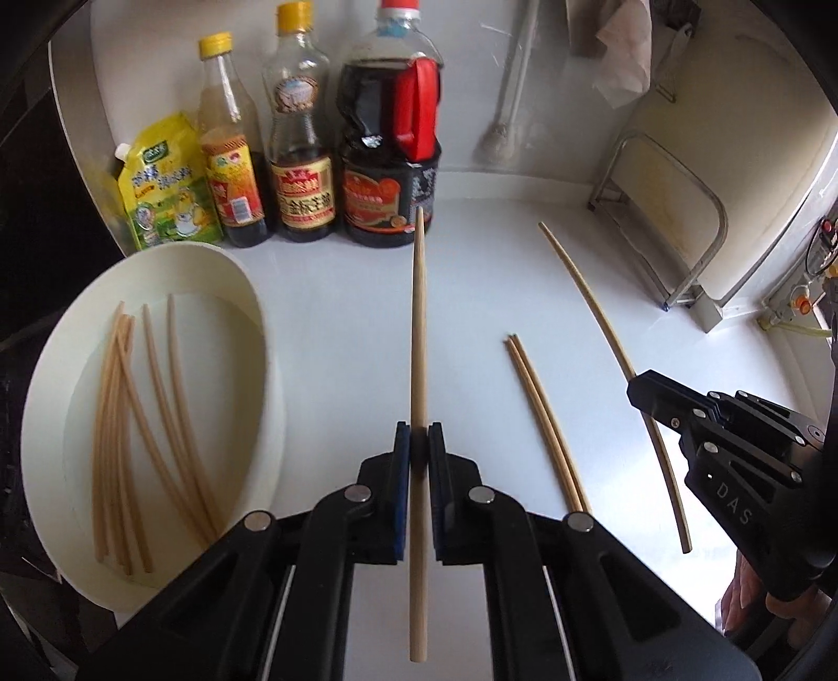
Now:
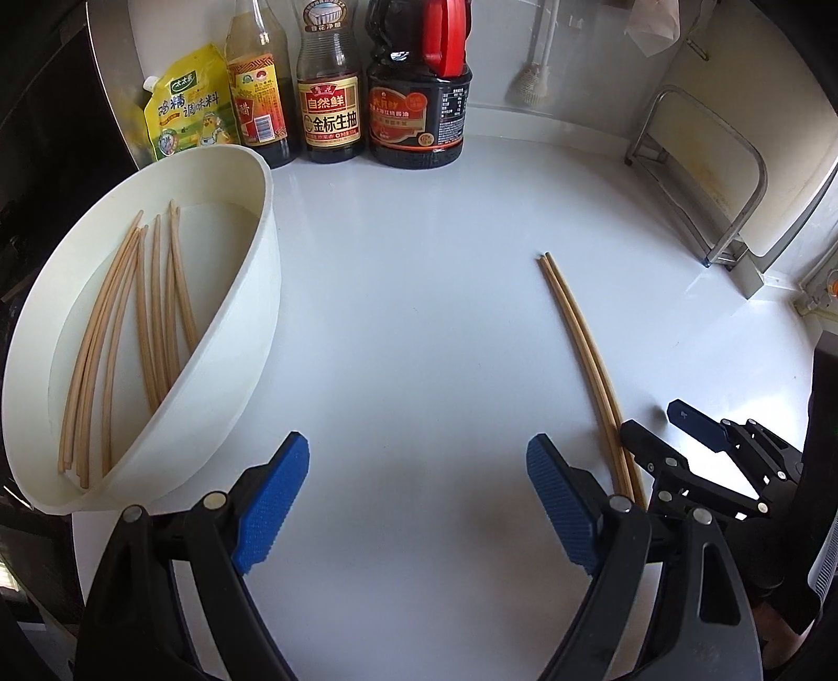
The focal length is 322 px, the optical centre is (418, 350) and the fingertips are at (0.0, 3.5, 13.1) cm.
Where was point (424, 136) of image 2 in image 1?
[396, 219]
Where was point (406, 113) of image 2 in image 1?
[379, 199]
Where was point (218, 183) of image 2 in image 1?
[207, 279]
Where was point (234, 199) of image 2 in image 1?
[221, 294]
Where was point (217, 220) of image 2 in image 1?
[207, 311]
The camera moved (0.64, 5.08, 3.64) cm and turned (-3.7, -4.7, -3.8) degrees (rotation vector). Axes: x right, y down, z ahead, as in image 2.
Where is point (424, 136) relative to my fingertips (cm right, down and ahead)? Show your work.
Same point in image 1: (396, 219)
Lens distortion: too large to triangulate
Depth ≈ 25.2 cm
Right of the camera ≈ 0.6 cm
Down from the camera ≈ -20.0 cm
From the fingertips = (right, down, depth) − fingertips = (0.6, -20.0, 25.2) − (0.0, 3.5, 13.1) = (0.6, -23.5, 12.1) cm
Between the fingers? no
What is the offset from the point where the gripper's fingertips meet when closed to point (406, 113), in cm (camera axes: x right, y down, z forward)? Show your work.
Same point in image 1: (379, 199)
Lens distortion: too large to triangulate
Depth ≈ 22.9 cm
Right of the camera ≈ -1.0 cm
Down from the camera ≈ -21.2 cm
From the fingertips = (right, down, depth) − fingertips = (-1.0, -21.2, 22.9) − (0.0, 3.5, 13.1) = (-1.0, -24.7, 9.8) cm
Between the fingers? no
